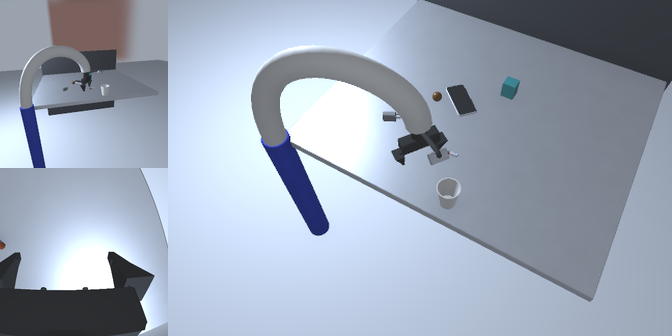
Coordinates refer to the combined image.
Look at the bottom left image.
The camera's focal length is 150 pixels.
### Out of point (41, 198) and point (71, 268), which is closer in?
point (41, 198)

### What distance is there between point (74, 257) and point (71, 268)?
2.3 cm

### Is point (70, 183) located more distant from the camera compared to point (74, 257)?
no

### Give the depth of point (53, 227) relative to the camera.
19.9 cm

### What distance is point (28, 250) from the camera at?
21.8 cm

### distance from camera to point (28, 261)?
23.1 cm

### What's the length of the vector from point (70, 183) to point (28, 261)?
13.5 cm

